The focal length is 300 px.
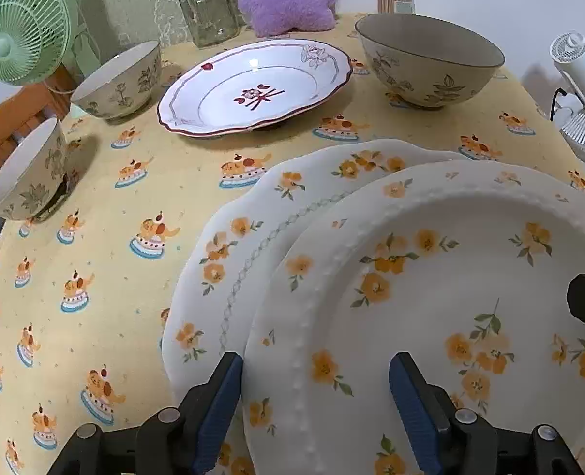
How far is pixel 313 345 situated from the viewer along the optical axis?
0.108m

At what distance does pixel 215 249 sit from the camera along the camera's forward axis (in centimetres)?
14.3

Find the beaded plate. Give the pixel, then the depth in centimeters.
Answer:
(433,291), 12.5 centimeters

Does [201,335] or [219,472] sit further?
[201,335]

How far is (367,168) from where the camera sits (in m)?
0.159

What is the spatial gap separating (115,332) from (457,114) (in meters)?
0.321

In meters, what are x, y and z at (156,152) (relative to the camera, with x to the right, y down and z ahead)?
(-0.128, -0.083, 0.252)

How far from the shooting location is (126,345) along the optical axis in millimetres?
159

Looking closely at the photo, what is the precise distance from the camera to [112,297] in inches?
7.03

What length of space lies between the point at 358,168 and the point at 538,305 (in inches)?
4.77

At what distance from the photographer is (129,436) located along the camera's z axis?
0.203ft

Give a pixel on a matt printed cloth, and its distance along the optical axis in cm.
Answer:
[108,251], 20.0 cm

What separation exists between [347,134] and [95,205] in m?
0.230

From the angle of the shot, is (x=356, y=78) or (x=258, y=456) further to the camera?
(x=356, y=78)

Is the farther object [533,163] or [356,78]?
[356,78]

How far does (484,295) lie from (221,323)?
12.5 centimetres

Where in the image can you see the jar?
(208, 9)

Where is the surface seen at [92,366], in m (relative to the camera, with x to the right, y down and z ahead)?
(-0.138, 0.080, 0.155)

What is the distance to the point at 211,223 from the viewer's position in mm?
149

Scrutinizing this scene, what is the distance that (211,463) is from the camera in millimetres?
64
